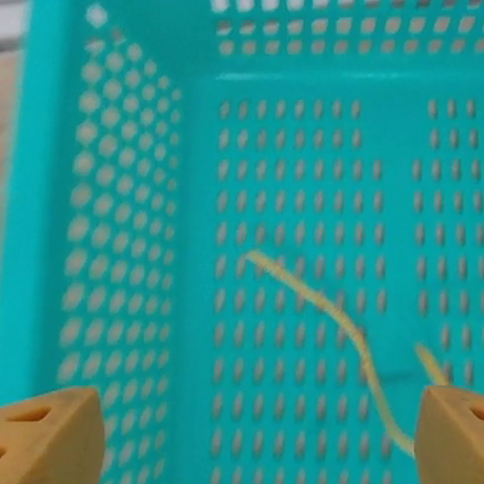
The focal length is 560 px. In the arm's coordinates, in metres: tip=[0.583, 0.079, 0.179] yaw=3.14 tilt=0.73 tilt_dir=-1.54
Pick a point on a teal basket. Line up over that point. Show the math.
Teal basket: pixel (429, 89)
Spot straight below the gripper: (274, 380)
Offset right in the image: about 0.074 m
Offset up in the image: about 0.132 m
Image right, in the arm's axes = (cos(yaw), sin(yaw)) = (cos(3.14), sin(3.14)) = (-1.000, 0.002)
Image up, in the arm's axes = (-sin(yaw), cos(yaw)) = (-0.002, -1.000)
Move = offset right * image right + offset up * image up = 0.074 * (-1.000, 0.002) + 0.132 * (-0.002, -1.000) = (-0.074, -0.132) m
Target = tip + move = (0.583, 0.079) + (-0.074, -0.132) = (0.509, -0.053) m
Distance to move = sqrt((-0.074)^2 + (-0.132)^2) = 0.151 m
Lined up before moving (within 0.02 m)? 0.151 >= 0.02, so no
